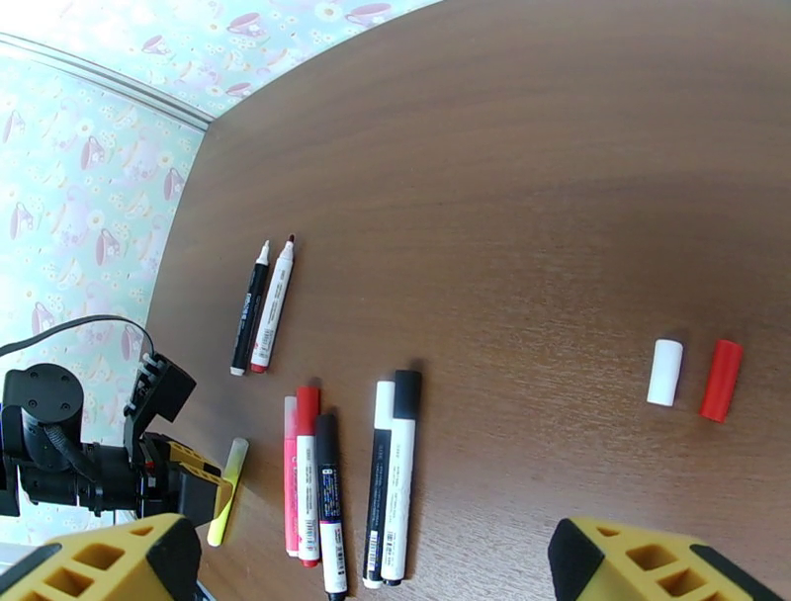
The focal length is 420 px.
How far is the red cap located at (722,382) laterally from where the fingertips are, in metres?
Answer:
My estimate is 0.157 metres right.
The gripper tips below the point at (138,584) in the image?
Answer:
No.
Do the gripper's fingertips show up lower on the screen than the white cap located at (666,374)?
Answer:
Yes.
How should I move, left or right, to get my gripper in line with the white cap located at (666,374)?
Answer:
Confirmed: right.
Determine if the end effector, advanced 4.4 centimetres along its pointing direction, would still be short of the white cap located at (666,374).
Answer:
Yes.
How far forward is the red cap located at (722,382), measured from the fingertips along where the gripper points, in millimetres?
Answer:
The red cap located at (722,382): 59 millimetres.
